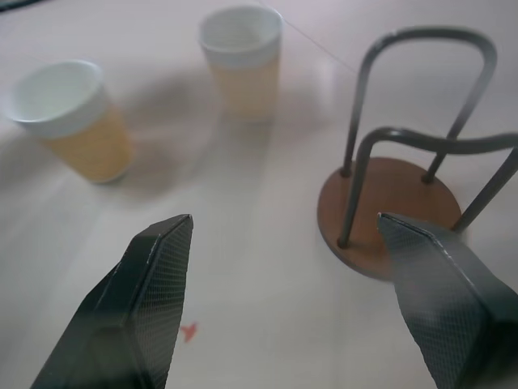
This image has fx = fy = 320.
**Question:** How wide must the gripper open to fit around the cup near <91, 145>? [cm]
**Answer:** 6.6 cm

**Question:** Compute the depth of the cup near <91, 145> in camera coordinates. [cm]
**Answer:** 25.5 cm

